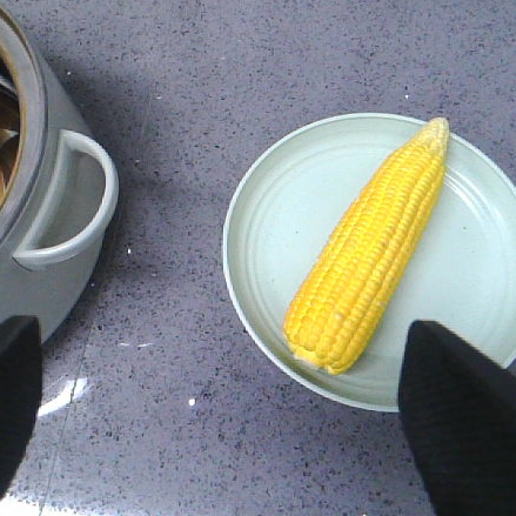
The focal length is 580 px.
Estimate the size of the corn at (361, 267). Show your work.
Real size: about 18.3 cm
Endpoints: (308, 360), (446, 121)
Size in pixels = sqrt((446 - 308)^2 + (360 - 121)^2) = 276 px
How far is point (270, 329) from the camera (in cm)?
36.8
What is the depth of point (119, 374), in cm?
38.1
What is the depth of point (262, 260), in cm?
39.5
